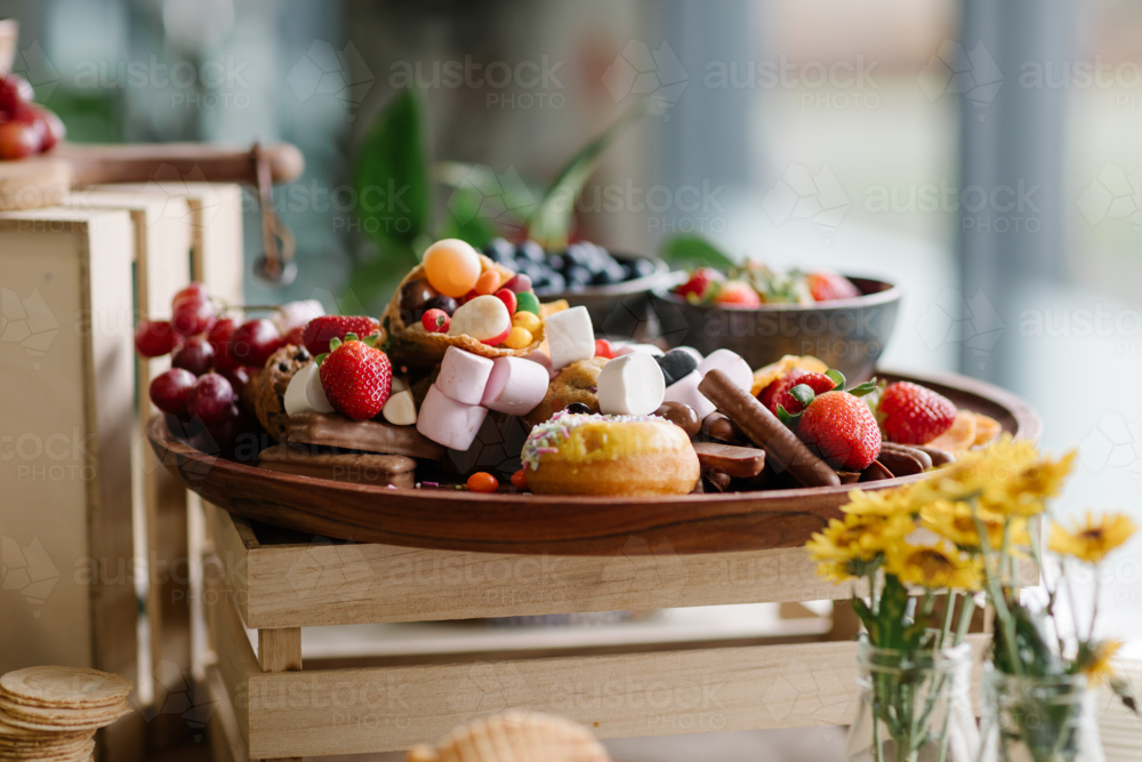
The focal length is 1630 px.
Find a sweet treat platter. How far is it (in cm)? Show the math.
Location: (532, 424)
Endpoints: (155, 396), (1032, 431)
Span in pixels = sqrt((1032 - 155)^2 + (431 - 396)^2) = 878 px
Real span: about 43.3 cm
Distance from the camera = focal length * real span / span in pixels = 1630 * 43.3 / 878 = 80.4 cm
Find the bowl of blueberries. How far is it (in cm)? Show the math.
Location: (589, 281)
Endpoints: (484, 247), (649, 302)
Span in pixels = sqrt((649 - 484)^2 + (302 - 247)^2) = 174 px
Real span: about 11.3 cm
Distance from the camera = focal length * real span / span in pixels = 1630 * 11.3 / 174 = 105.9 cm
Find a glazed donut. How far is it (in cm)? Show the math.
Location: (610, 457)
Endpoints: (523, 455), (697, 459)
Span in pixels = sqrt((697 - 523)^2 + (459 - 455)^2) = 174 px
Real span: about 8.0 cm
Distance from the camera = focal length * real span / span in pixels = 1630 * 8.0 / 174 = 74.9 cm
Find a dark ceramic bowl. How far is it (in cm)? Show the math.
Location: (788, 327)
Endpoints: (660, 327), (891, 329)
Span in pixels = sqrt((891 - 660)^2 + (329 - 327)^2) = 231 px
Real span: about 13.7 cm
Distance from the camera = focal length * real span / span in pixels = 1630 * 13.7 / 231 = 96.7 cm
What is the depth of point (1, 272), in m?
0.91
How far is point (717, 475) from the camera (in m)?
0.77
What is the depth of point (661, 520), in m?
0.73
